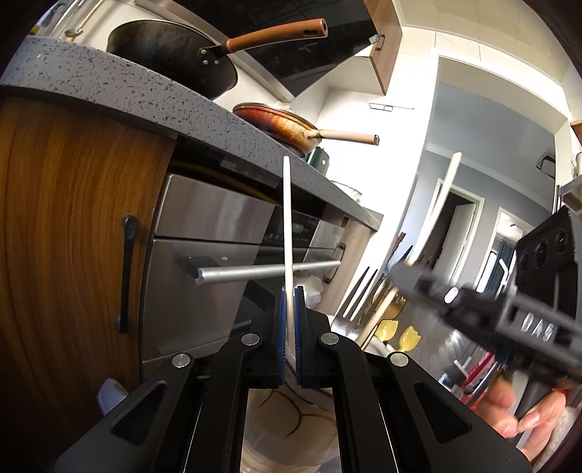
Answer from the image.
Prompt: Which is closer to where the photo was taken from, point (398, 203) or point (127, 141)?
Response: Point (127, 141).

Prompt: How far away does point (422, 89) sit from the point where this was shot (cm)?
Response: 91.6 cm.

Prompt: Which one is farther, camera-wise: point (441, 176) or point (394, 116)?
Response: Point (441, 176).

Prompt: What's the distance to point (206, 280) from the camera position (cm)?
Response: 25.5 cm.

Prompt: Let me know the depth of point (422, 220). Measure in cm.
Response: 312.0 cm.

